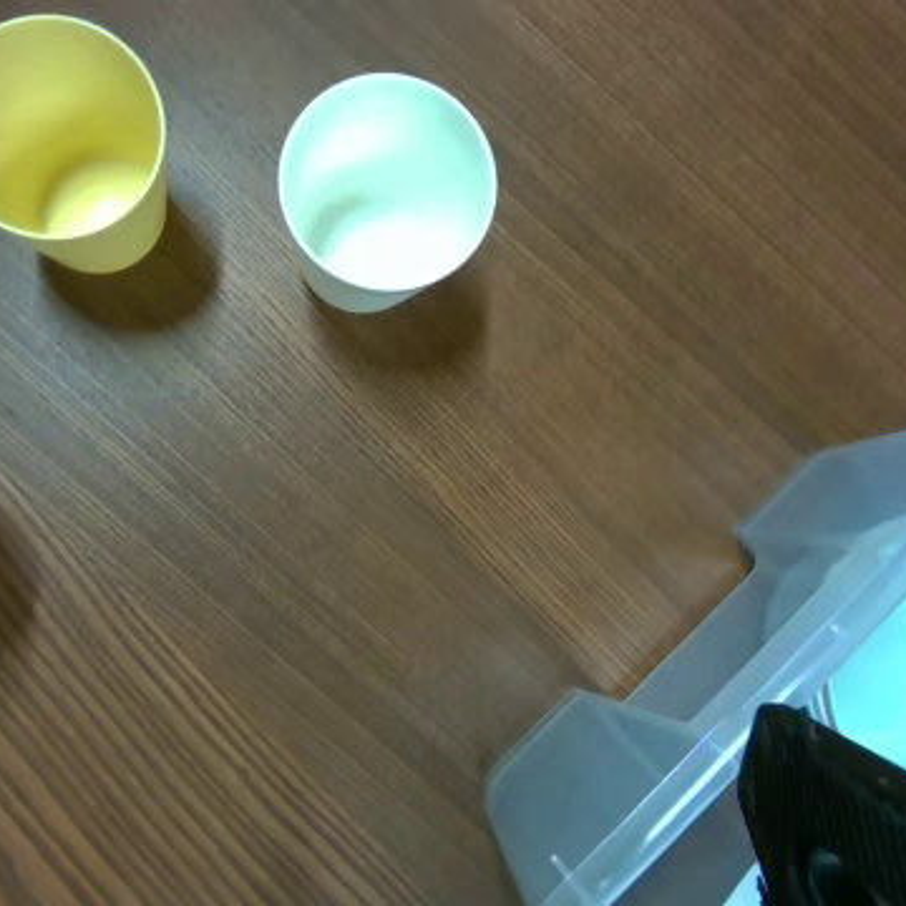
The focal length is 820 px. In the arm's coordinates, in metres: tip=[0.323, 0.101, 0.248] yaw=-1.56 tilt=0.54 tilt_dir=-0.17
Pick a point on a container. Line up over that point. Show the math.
Container: at (615, 816)
Going straight down, the gripper lands at: (290, 575)
Error right in the image ≈ 0.095 m
Error up in the image ≈ -0.064 m
Image right, in the arm's axes = (cos(yaw), sin(yaw)) = (cos(-1.56), sin(-1.56)) = (0.011, -1.000)
Image up, in the arm's axes = (-sin(yaw), cos(yaw)) = (1.000, 0.011)
Move = error right × image right + error up × image up = 0.095 × (0.011, -1.000) + (-0.064) × (1.000, 0.011) = (-0.063, -0.096) m
Target = tip + move = (0.323, 0.101) + (-0.063, -0.096) = (0.260, 0.005) m
Distance to move = √((-0.063)² + (-0.096)²) = 0.115 m
Lined up before the move (within 0.02 m)? 0.115 ≥ 0.02, so no
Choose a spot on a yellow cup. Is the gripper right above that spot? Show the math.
Yellow cup: at (49, 109)
Going straight down, the gripper lands at: (290, 575)
Error right in the image ≈ -0.097 m
Error up in the image ≈ 0.182 m
Image right, in the arm's axes = (cos(yaw), sin(yaw)) = (cos(-1.56), sin(-1.56)) = (0.011, -1.000)
Image up, in the arm's axes = (-sin(yaw), cos(yaw)) = (1.000, 0.011)
Move = error right × image right + error up × image up = -0.097 × (0.011, -1.000) + 0.182 × (1.000, 0.011) = (0.181, 0.099) m
Target = tip + move = (0.323, 0.101) + (0.181, 0.099) = (0.504, 0.200) m
Distance to move = √(0.181² + 0.099²) = 0.206 m
Lined up (within 0.02 m)? 0.206 ≥ 0.02, so no
